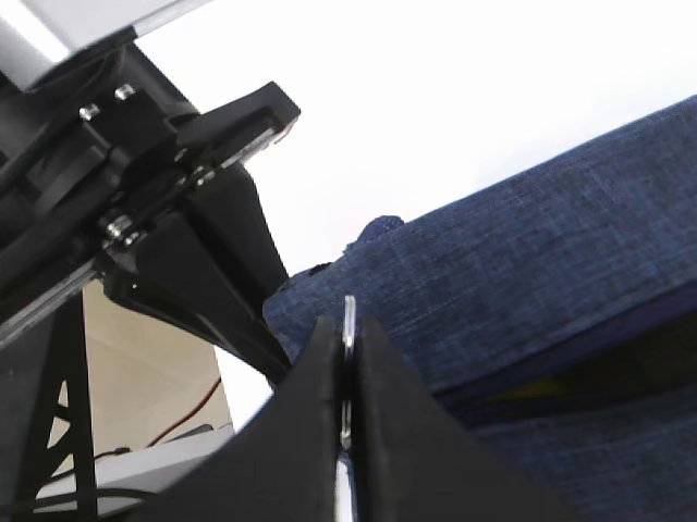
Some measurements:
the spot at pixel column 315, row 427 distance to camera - 75 mm
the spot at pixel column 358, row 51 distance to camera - 508 mm
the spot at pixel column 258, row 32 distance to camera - 563 mm
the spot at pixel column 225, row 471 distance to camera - 65 mm
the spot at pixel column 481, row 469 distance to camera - 65 mm
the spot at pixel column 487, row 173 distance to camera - 405 mm
